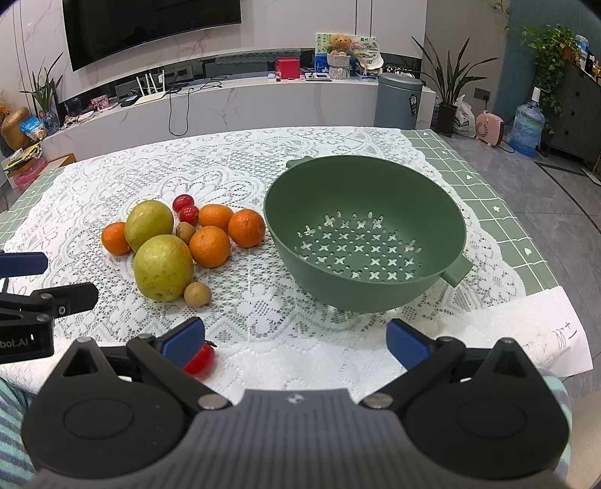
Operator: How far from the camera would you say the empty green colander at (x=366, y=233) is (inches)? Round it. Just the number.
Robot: 14
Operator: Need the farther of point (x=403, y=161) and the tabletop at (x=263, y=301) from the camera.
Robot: point (x=403, y=161)
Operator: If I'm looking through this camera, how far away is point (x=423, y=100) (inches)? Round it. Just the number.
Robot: 58
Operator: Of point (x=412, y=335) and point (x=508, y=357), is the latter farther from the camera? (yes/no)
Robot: No.
